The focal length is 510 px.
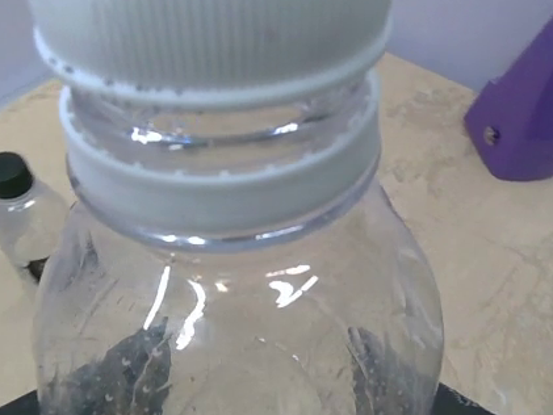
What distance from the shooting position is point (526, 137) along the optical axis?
0.535 meters

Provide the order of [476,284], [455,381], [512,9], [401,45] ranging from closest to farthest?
[455,381] < [476,284] < [512,9] < [401,45]

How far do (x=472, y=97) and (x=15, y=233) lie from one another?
0.558m

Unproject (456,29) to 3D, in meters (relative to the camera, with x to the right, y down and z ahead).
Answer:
(0.235, -0.231, 0.680)

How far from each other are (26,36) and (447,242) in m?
0.553

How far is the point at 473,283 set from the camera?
48.2 centimetres

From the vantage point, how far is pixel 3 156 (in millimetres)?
351

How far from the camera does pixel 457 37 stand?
0.685 meters

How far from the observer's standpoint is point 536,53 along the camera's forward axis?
1.650 feet

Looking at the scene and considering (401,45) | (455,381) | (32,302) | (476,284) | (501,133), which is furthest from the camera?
(401,45)

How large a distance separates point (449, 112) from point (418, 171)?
12.0cm

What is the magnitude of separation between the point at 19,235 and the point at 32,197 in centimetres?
3.1

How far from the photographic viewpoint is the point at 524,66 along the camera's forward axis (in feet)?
1.695

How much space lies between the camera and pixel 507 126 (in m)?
0.549

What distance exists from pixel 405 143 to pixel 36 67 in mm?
474

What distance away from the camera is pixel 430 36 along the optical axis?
70.7 centimetres

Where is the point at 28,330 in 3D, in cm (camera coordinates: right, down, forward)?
(-21.3, 10.5, 43.4)

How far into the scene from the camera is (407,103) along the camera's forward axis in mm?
657

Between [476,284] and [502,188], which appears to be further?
[502,188]

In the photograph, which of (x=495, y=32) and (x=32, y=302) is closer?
(x=32, y=302)

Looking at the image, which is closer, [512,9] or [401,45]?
[512,9]

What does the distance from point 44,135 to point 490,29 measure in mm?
554

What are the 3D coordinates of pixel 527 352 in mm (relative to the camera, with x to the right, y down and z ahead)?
(221, 128, 435)
